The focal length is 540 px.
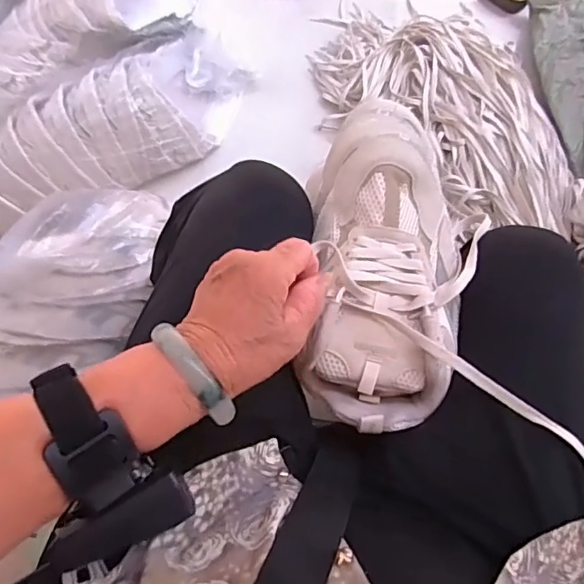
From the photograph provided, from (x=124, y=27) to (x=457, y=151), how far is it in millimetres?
506

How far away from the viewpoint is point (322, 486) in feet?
1.143

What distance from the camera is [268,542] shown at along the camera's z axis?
11.23 inches

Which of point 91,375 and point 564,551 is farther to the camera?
point 564,551

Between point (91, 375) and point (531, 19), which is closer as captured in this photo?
point (91, 375)

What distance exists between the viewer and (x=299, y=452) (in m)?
0.386

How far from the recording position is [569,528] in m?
0.347

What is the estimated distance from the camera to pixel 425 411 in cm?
40.2

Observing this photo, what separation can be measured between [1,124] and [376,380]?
63.2 cm

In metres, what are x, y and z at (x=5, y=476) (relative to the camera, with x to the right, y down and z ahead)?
(-0.125, 0.080, 0.241)

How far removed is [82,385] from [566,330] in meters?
0.375

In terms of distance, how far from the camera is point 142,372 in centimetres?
28.0

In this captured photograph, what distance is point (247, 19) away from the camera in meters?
0.919

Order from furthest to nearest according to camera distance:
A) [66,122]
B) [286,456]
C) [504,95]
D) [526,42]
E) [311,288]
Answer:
[526,42]
[504,95]
[66,122]
[286,456]
[311,288]

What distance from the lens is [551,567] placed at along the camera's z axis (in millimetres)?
336

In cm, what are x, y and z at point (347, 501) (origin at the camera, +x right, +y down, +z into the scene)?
(3.5, 13.0, 34.0)

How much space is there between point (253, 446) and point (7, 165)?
58.1 centimetres

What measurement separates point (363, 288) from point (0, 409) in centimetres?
23.3

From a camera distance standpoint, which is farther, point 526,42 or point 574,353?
point 526,42

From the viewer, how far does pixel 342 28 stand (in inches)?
35.98

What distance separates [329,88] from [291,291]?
2.116 feet

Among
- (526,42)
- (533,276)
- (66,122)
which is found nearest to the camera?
(533,276)

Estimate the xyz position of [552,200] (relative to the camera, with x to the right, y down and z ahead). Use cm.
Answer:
(38.9, -13.7, 78.6)
